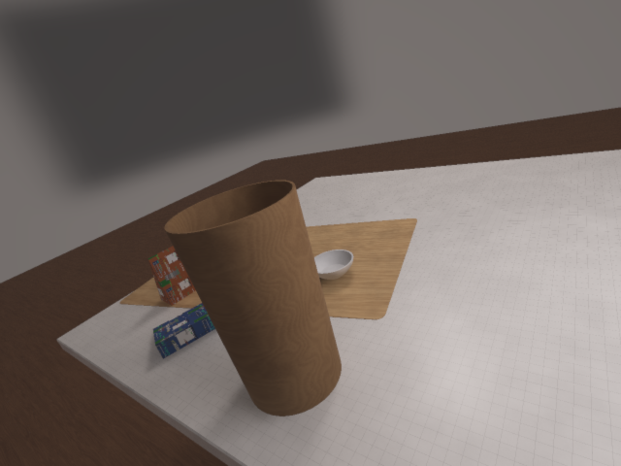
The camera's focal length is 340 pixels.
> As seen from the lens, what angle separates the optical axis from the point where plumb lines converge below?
68°
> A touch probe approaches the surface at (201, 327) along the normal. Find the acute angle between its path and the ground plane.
1°
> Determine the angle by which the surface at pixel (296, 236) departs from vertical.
2°
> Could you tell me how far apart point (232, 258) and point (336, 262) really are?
14.7 inches
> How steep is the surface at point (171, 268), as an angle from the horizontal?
90°
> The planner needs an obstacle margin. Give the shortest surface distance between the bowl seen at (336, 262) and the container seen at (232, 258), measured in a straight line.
5.0 inches
